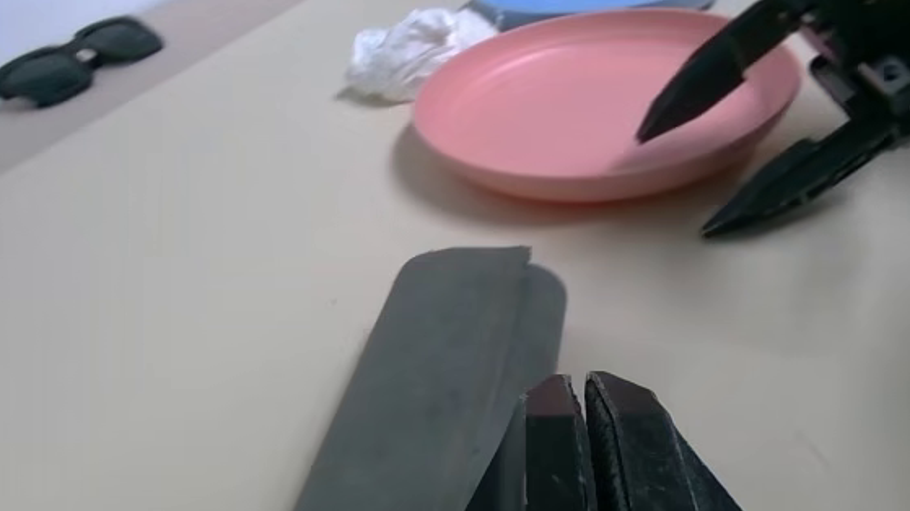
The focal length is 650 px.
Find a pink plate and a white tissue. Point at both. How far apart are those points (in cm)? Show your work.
Pink plate: at (521, 90), depth ≈ 36.6 cm
White tissue: at (394, 59), depth ≈ 38.0 cm
Offset in the image plane ≈ 7.9 cm
Depth offset = 38.0 - 36.6 = 1.4 cm
Straight-line distance = √(offset in the image plane² + depth offset²) = √(7.9² + 1.4²) = 8.0 cm
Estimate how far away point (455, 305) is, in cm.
22.1
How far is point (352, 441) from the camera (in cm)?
18.8
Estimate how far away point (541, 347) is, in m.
0.207
